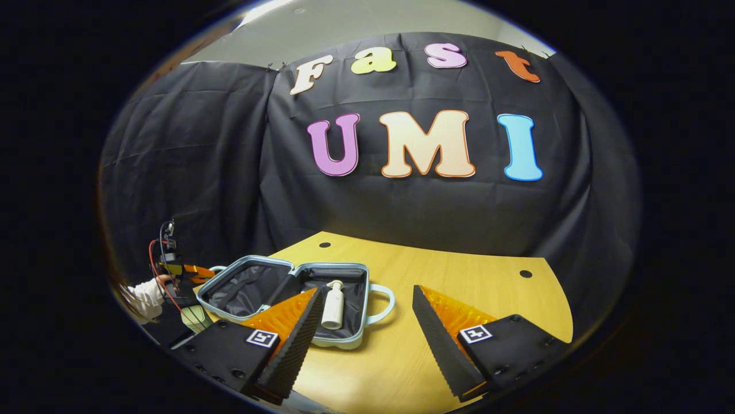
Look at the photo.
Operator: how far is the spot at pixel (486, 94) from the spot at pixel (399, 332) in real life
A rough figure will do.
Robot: Roughly 102 cm in a straight line.
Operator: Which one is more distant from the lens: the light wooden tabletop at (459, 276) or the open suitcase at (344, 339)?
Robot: The farther one is the light wooden tabletop.
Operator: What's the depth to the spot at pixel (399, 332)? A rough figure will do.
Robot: Roughly 35 cm.
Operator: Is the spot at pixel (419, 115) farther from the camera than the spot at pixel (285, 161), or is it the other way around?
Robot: The spot at pixel (285, 161) lies farther out.
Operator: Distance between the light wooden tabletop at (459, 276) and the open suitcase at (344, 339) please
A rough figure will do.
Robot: Roughly 46 cm in a straight line.
